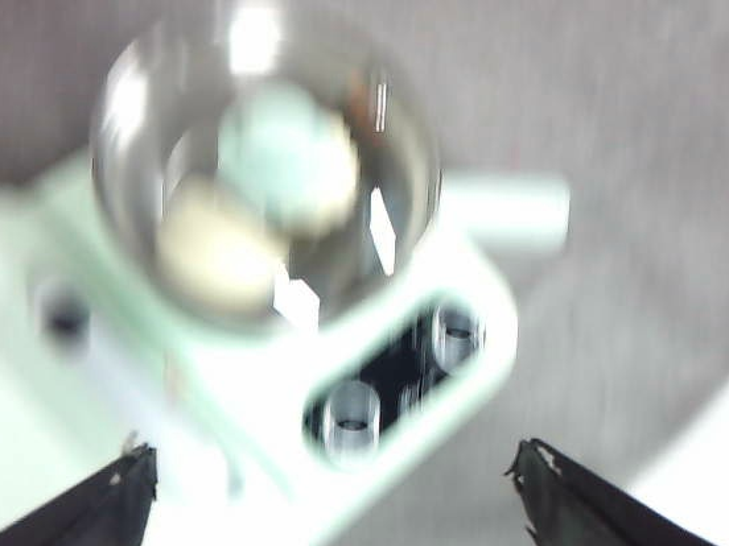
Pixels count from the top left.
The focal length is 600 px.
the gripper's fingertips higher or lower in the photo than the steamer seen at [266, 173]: lower
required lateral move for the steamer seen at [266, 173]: left
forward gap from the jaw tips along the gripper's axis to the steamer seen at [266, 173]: 14 centimeters
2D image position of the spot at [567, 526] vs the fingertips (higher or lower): lower
